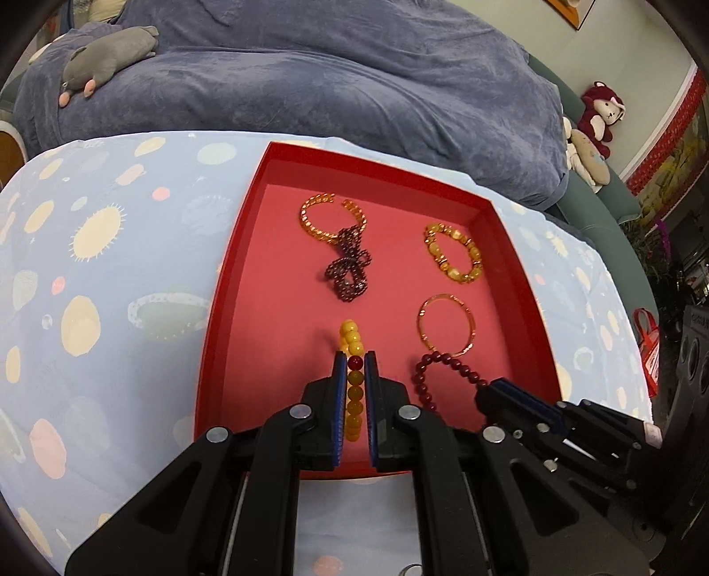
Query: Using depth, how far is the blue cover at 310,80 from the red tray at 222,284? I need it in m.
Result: Straight line: 0.720 metres.
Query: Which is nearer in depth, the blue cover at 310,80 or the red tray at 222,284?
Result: The red tray is closer.
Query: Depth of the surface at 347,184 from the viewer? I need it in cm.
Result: Roughly 25.1 centimetres.
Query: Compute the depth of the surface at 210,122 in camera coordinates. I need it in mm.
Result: It's 549 millimetres away.
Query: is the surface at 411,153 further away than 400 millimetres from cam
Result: yes
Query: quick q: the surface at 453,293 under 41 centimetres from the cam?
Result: yes
